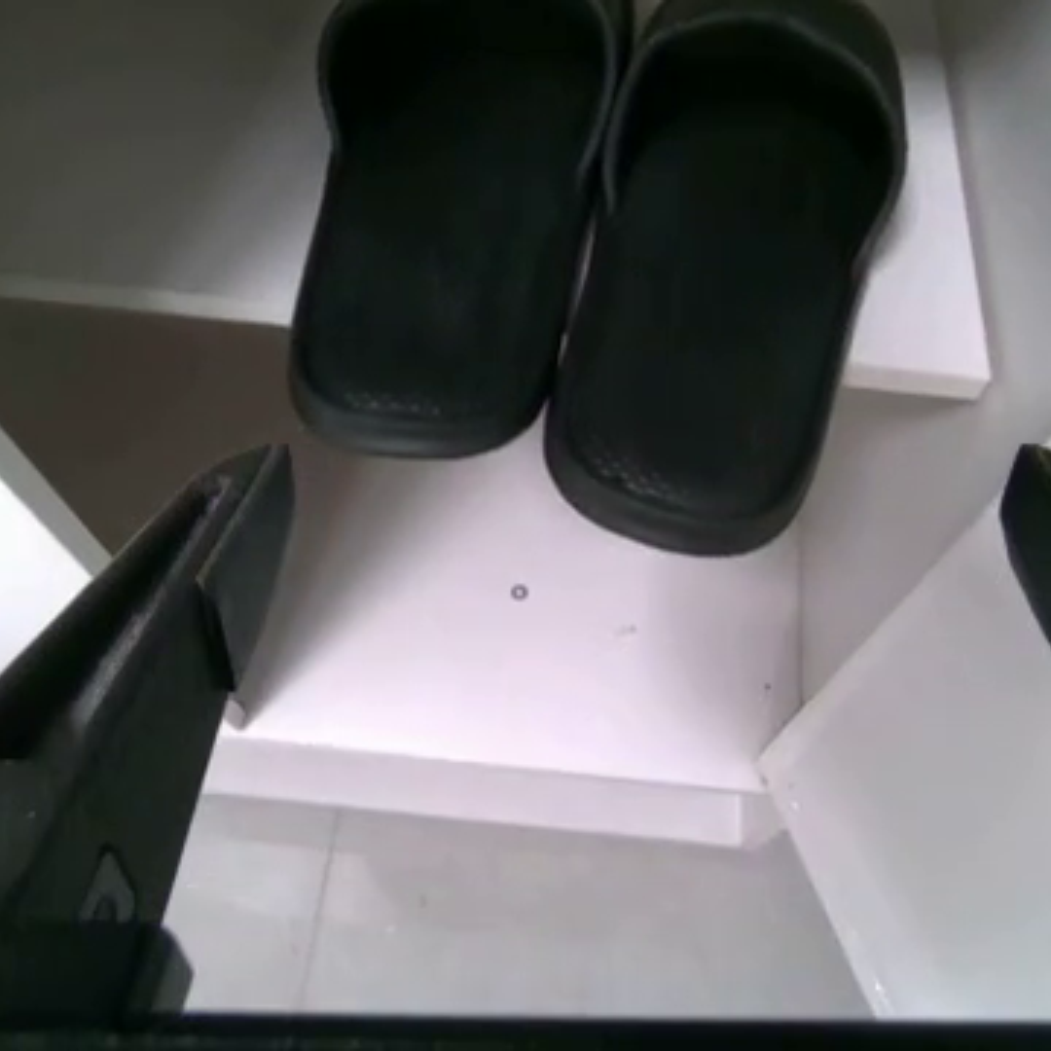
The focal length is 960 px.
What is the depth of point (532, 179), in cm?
25.4
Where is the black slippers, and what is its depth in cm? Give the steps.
Position in the image: (451, 237)
Edges: (317, 232), (858, 285)
Apparent span = √((858 − 317)² + (285 − 232)²) = 544 px
Physical span ≈ 14.4 cm
Distance = focal length × physical span ÷ apparent span = 960 × 14.4 ÷ 544 = 25.4 cm
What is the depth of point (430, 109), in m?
0.26
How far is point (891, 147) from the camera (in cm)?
26.0
